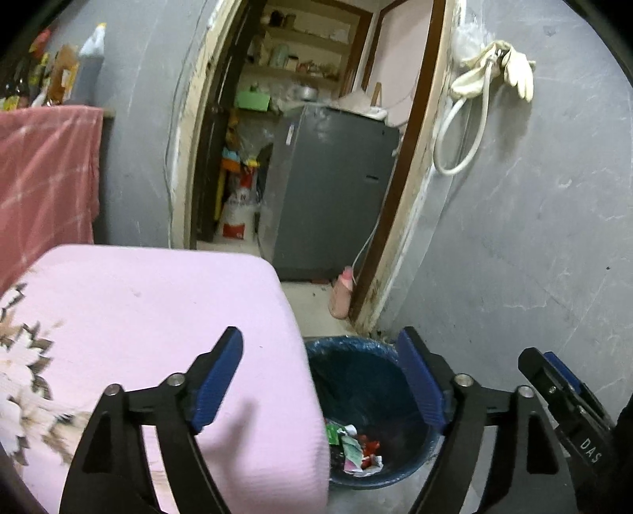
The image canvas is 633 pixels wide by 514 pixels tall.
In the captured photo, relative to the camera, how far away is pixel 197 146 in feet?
1.767

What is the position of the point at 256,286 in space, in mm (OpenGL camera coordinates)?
(-82, -27, -315)

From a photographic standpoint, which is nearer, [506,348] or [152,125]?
[152,125]

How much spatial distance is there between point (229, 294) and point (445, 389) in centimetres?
26.8

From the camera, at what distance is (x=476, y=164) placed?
606 mm

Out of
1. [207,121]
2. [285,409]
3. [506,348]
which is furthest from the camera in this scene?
[207,121]

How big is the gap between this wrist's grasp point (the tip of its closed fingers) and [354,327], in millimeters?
937

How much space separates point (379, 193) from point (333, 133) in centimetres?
37.3

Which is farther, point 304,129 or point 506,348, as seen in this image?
point 304,129

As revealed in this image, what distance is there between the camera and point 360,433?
18.28 inches

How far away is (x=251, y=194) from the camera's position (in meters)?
1.468

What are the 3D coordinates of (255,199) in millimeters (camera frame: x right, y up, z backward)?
(-402, 431, -1497)

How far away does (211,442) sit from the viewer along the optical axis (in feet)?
0.412

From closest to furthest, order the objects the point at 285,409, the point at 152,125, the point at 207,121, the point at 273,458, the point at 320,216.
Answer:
the point at 273,458
the point at 285,409
the point at 152,125
the point at 207,121
the point at 320,216

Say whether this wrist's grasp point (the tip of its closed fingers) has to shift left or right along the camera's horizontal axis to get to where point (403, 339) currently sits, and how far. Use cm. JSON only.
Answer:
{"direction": "right", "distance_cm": 4.0}

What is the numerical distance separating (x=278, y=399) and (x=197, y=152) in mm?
636

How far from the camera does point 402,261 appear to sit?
0.845m

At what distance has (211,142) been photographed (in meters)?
1.133

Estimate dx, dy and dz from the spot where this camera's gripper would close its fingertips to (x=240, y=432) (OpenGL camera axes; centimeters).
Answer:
(-5.6, -8.7, -1.0)

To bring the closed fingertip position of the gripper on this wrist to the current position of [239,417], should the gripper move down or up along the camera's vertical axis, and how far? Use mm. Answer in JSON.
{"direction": "down", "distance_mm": 80}

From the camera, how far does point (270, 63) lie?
1.313 m

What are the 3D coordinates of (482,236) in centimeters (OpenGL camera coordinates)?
(49.1, 8.9, -60.3)

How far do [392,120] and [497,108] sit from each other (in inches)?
27.88

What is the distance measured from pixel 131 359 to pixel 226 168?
1409 mm

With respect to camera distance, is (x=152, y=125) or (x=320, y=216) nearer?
(x=152, y=125)

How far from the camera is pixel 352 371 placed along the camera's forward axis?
0.440 metres

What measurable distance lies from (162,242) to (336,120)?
0.811m
